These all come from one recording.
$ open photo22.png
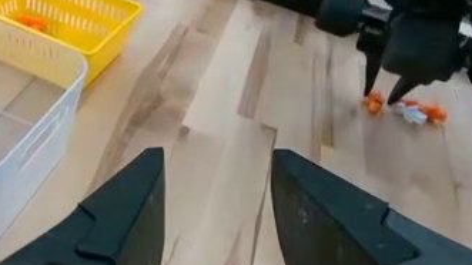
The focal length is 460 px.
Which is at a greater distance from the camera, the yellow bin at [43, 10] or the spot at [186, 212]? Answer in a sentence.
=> Between the spot at [186, 212] and the yellow bin at [43, 10], the one that lies farther from the camera is the yellow bin at [43, 10].
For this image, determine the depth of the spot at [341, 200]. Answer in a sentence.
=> The range from the camera to the spot at [341, 200] is 8.2 cm.
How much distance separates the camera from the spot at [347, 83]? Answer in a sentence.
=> From the viewpoint of this photo, the spot at [347, 83] is 56.5 cm away.
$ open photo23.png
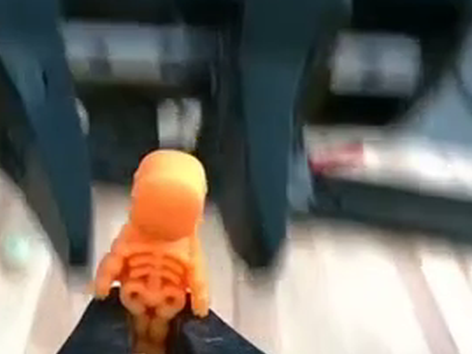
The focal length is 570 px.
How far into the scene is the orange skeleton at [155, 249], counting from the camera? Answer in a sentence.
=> Relative to the camera, the orange skeleton at [155, 249] sits at a depth of 9.8 cm.
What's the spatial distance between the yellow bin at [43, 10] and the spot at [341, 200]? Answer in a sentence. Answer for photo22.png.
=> The segment joining the yellow bin at [43, 10] and the spot at [341, 200] has a length of 47.1 cm.
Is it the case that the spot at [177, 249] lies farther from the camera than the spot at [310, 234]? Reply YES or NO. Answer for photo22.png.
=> YES
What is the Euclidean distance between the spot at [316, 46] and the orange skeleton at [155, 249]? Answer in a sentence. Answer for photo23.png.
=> The distance of the spot at [316, 46] from the orange skeleton at [155, 249] is about 7.8 cm.
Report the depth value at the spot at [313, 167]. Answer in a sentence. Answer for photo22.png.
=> The spot at [313, 167] sits 9.8 cm from the camera.
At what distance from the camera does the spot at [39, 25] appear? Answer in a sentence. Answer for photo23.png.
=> The depth of the spot at [39, 25] is 12.6 cm.
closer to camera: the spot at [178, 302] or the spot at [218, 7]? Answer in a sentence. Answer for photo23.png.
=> Comparing how far the spot at [178, 302] and the spot at [218, 7] are from the camera, the nearer is the spot at [178, 302].
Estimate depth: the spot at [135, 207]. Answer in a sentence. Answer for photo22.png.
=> The spot at [135, 207] appears at a camera distance of 7.4 cm.
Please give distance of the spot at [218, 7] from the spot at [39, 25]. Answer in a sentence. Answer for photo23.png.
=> The real-world distance between the spot at [218, 7] and the spot at [39, 25] is approximately 5.5 cm.
